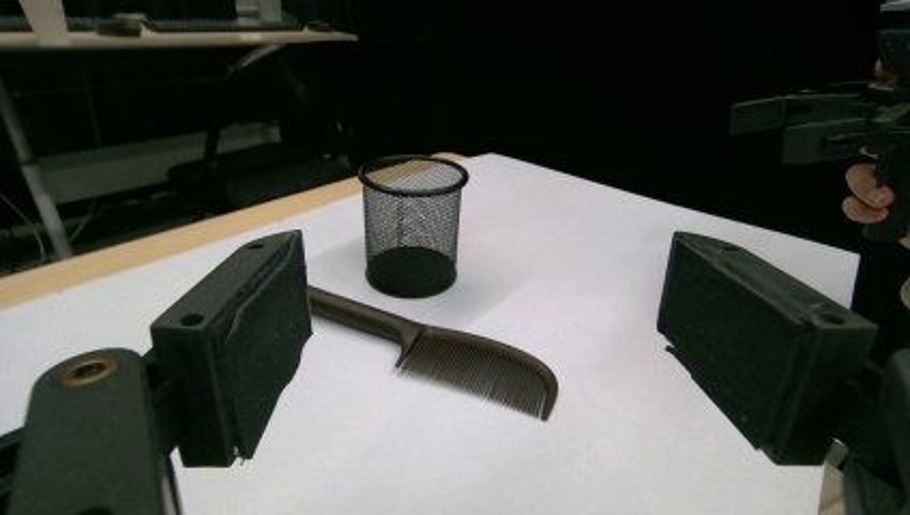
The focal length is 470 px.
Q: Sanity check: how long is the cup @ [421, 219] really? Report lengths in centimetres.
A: 12.7 cm, roughly.
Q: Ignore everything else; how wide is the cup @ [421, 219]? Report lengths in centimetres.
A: Best guess: 7.6 cm.
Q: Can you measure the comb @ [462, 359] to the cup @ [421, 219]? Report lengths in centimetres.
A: Just about 11.2 cm.
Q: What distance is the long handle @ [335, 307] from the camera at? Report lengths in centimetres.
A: Roughly 35.6 cm from the viewpoint.
